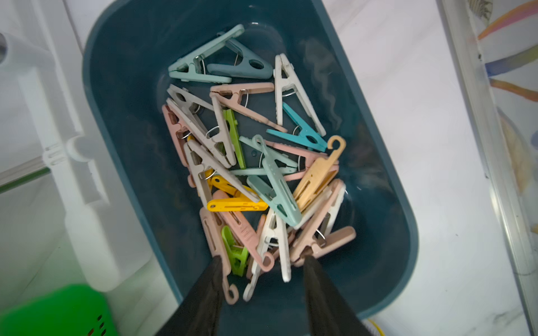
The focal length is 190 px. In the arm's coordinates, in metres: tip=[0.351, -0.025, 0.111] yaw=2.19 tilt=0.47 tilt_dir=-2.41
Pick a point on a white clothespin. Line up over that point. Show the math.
White clothespin: at (284, 84)
Where the gripper would land: (268, 223)
Error right in the picture ≈ 0.014 m
Error up in the picture ≈ 0.113 m
Picture right, in the arm's axes = (cos(yaw), sin(yaw)) = (cos(2.19), sin(2.19)) = (-0.580, 0.814)
Picture up, in the arm's axes = (-sin(yaw), cos(yaw)) = (-0.814, -0.580)
Move = error right × picture right + error up × picture up = 0.014 × (-0.580, 0.814) + 0.113 × (-0.814, -0.580) = (-0.100, -0.054) m
Target = tip + move = (0.351, -0.025) + (-0.100, -0.054) = (0.251, -0.079) m
Length of the move = √((-0.100)² + (-0.054)²) = 0.114 m
Lined up to begin with (within 0.02 m)? 0.114 ≥ 0.02, so no
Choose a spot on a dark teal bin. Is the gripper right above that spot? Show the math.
Dark teal bin: at (144, 33)
Where the gripper would land: (268, 223)
Error right in the picture ≈ -0.092 m
Error up in the picture ≈ 0.139 m
Picture right, in the arm's axes = (cos(yaw), sin(yaw)) = (cos(2.19), sin(2.19)) = (-0.580, 0.814)
Picture up, in the arm's axes = (-sin(yaw), cos(yaw)) = (-0.814, -0.580)
Move = error right × picture right + error up × picture up = -0.092 × (-0.580, 0.814) + 0.139 × (-0.814, -0.580) = (-0.060, -0.156) m
Target = tip + move = (0.351, -0.025) + (-0.060, -0.156) = (0.291, -0.181) m
Length of the move = √((-0.060)² + (-0.156)²) = 0.167 m
Lined up (within 0.02 m)? 0.167 ≥ 0.02, so no
